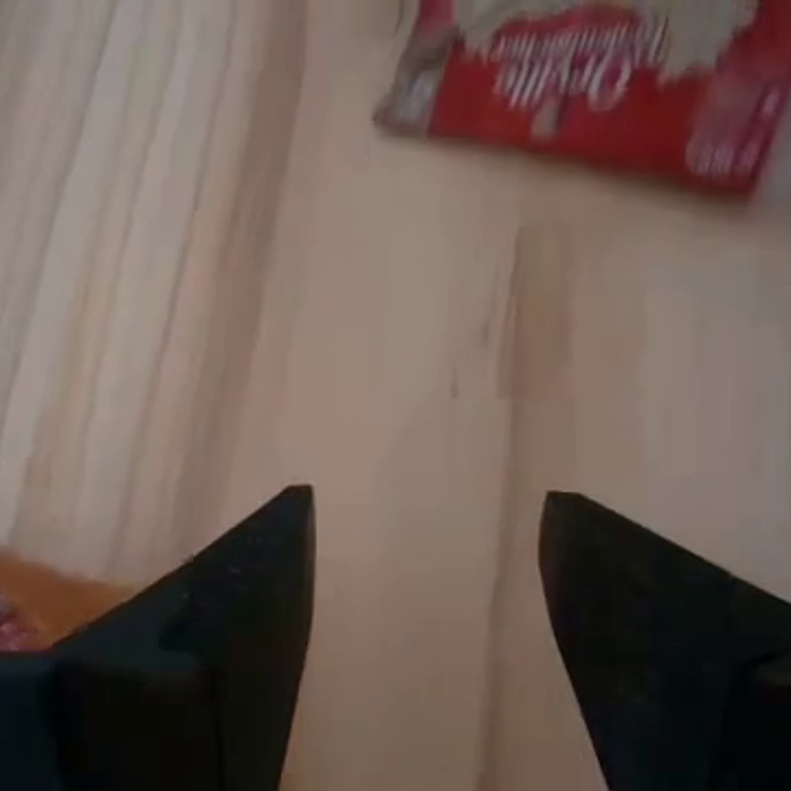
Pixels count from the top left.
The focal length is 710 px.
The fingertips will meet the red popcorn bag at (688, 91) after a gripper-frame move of 11.3 centimetres right, 7.6 centimetres up and 20.8 centimetres forward.
